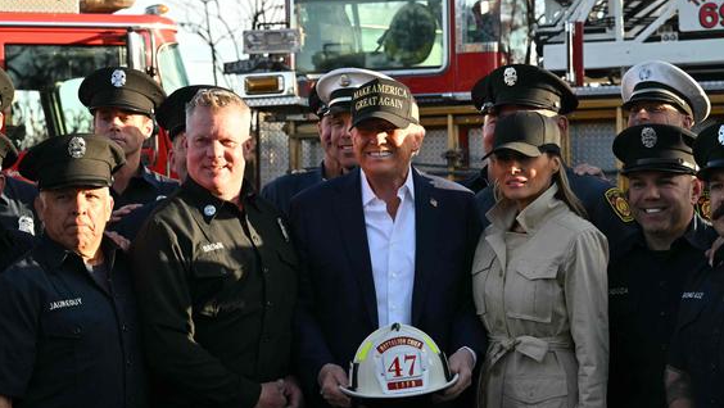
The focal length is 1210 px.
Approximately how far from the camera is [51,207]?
4307 millimetres

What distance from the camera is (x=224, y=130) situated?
448 cm

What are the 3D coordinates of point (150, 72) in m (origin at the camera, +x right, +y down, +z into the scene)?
(-1.51, -0.94, 8.70)

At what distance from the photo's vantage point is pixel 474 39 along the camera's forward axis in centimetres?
897

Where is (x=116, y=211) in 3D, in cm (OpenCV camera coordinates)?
(-107, 3, 531)

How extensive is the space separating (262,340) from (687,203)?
1793 millimetres

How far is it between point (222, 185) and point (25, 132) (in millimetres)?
4388

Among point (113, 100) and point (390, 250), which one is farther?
point (113, 100)

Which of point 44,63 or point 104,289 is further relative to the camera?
point 44,63

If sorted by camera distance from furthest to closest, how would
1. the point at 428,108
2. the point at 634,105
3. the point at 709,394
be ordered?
the point at 428,108 → the point at 634,105 → the point at 709,394

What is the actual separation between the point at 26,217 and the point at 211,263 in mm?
1290

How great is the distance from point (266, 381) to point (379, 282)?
22.7 inches

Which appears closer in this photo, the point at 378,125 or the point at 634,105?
the point at 378,125

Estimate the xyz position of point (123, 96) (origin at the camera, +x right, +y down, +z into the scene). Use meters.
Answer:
(-1.15, -0.52, 5.87)

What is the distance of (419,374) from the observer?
433cm

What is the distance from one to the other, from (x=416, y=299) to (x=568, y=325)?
581 mm

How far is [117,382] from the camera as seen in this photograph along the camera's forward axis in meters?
4.19

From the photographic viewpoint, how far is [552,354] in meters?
4.44

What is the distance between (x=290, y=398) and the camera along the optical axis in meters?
4.54

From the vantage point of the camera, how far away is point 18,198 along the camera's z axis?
530 cm

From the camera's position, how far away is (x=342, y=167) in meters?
6.13

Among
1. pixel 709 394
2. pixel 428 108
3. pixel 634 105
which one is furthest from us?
pixel 428 108

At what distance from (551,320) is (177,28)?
542 cm
